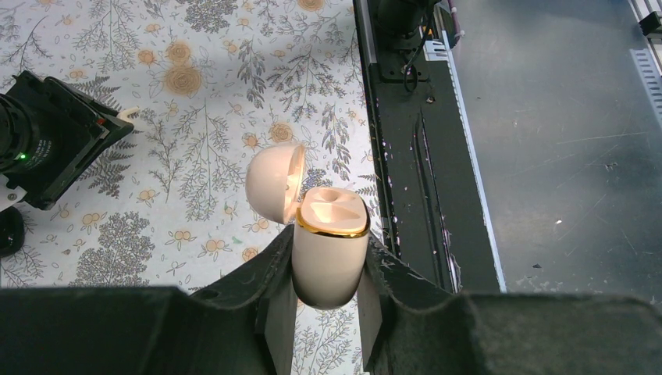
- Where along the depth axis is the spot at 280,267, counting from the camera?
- 96 millimeters
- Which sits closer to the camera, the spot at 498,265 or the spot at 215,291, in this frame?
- The spot at 215,291
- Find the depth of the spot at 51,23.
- 414 millimeters
